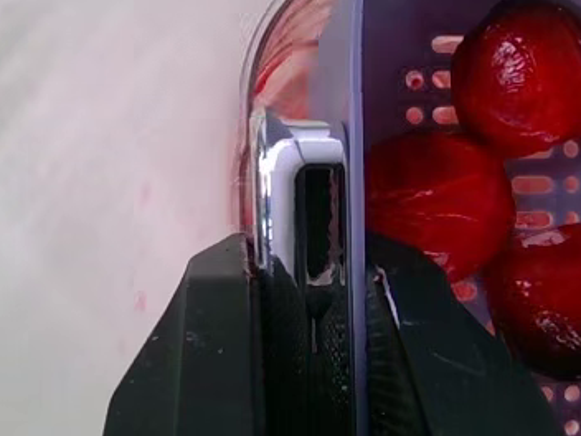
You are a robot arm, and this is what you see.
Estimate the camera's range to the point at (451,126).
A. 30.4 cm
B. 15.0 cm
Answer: B
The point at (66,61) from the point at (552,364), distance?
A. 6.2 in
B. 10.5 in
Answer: A
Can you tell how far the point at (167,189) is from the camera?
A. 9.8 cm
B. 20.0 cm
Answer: B
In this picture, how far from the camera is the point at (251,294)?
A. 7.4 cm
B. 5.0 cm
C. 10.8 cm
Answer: A
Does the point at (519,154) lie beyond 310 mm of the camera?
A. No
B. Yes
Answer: A
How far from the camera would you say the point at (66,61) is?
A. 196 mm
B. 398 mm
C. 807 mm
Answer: A
